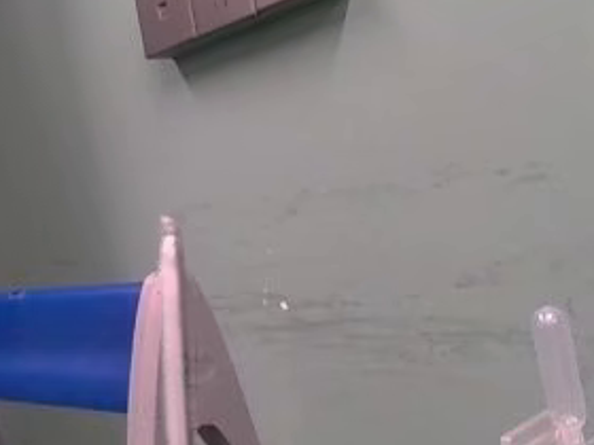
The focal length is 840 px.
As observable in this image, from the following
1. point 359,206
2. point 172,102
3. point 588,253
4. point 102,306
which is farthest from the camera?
point 172,102

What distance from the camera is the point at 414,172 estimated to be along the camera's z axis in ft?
2.503

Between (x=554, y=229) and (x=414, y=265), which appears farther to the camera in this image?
(x=414, y=265)

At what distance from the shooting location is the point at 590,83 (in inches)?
25.81

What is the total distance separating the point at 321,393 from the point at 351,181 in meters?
0.223

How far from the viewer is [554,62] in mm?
672

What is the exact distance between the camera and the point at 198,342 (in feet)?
1.393

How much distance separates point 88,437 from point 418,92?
0.685m

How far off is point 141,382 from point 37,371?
10.8cm

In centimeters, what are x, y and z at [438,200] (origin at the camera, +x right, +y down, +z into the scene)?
(12.1, -1.9, 75.2)

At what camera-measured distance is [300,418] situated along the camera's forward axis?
88.5 cm

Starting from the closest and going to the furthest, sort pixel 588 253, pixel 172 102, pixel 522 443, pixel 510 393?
pixel 522 443 → pixel 588 253 → pixel 510 393 → pixel 172 102

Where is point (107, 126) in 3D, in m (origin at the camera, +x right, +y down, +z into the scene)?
(-0.240, -0.122, 1.038)

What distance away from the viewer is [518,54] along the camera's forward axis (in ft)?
2.263

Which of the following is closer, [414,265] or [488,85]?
[488,85]

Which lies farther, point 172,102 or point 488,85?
point 172,102

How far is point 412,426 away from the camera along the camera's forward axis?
0.795 metres

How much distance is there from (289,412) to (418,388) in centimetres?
17.1

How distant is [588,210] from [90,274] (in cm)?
66.6

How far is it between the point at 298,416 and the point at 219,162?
28.7 centimetres

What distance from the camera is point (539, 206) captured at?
0.692 meters

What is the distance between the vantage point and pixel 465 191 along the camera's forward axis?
2.404 feet

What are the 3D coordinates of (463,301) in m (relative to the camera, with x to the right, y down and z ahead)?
(0.143, 0.069, 0.746)
